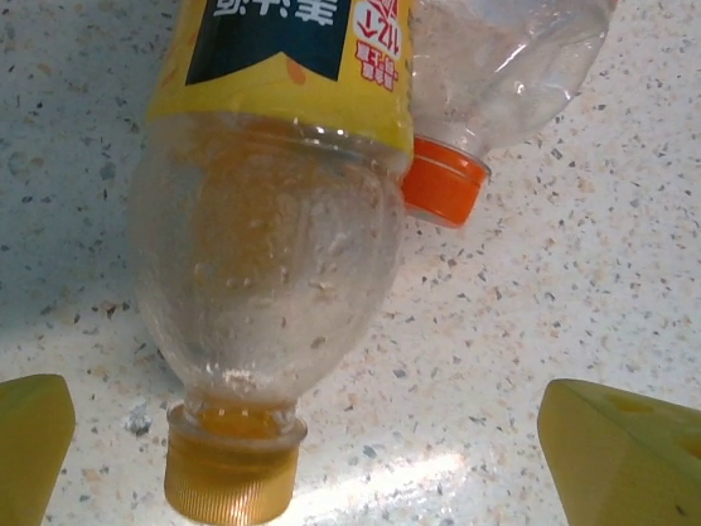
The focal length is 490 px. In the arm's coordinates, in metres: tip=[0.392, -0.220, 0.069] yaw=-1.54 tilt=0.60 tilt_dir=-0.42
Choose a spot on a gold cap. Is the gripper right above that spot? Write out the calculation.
Gold cap: at (232, 478)
Where the gripper would land: (290, 388)
Error right in the image ~ -0.012 m
Error up in the image ~ -0.019 m
Image right, in the arm's axes = (cos(yaw), sin(yaw)) = (cos(-1.54), sin(-1.54)) = (0.031, -1.000)
Image up, in the arm's axes = (-sin(yaw), cos(yaw)) = (1.000, 0.031)
Move = error right * image right + error up * image up = -0.012 * (0.031, -1.000) + (-0.019) * (1.000, 0.031) = (-0.019, 0.011) m
New position = tip + move = (0.392, -0.220) + (-0.019, 0.011) = (0.373, -0.209) m
Distance to move = sqrt((-0.019)**2 + 0.011**2) = 0.022 m
Lined up (within 0.02 m)? 0.022 >= 0.02, so no
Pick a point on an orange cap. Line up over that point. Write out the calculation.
Orange cap: at (445, 182)
Where the gripper would land: (290, 388)
Error right in the image ~ 0.045 m
Error up in the image ~ 0.048 m
Image right, in the arm's axes = (cos(yaw), sin(yaw)) = (cos(-1.54), sin(-1.54)) = (0.031, -1.000)
Image up, in the arm's axes = (-sin(yaw), cos(yaw)) = (1.000, 0.031)
Move = error right * image right + error up * image up = 0.045 * (0.031, -1.000) + 0.048 * (1.000, 0.031) = (0.049, -0.044) m
New position = tip + move = (0.392, -0.220) + (0.049, -0.044) = (0.441, -0.264) m
Distance to move = sqrt(0.049**2 + (-0.044)**2) = 0.066 m
Lined up to begin with (within 0.02 m)? 0.066 >= 0.02, so no
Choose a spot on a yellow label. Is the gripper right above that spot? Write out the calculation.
Yellow label: at (272, 59)
Where the gripper would land: (290, 388)
Error right in the image ~ -0.007 m
Error up in the image ~ 0.064 m
Image right, in the arm's axes = (cos(yaw), sin(yaw)) = (cos(-1.54), sin(-1.54)) = (0.031, -1.000)
Image up, in the arm's axes = (-sin(yaw), cos(yaw)) = (1.000, 0.031)
Move = error right * image right + error up * image up = -0.007 * (0.031, -1.000) + 0.064 * (1.000, 0.031) = (0.064, 0.009) m
New position = tip + move = (0.392, -0.220) + (0.064, 0.009) = (0.456, -0.211) m
Distance to move = sqrt(0.064**2 + 0.009**2) = 0.065 m
Lined up (within 0.02 m)? 0.065 >= 0.02, so no
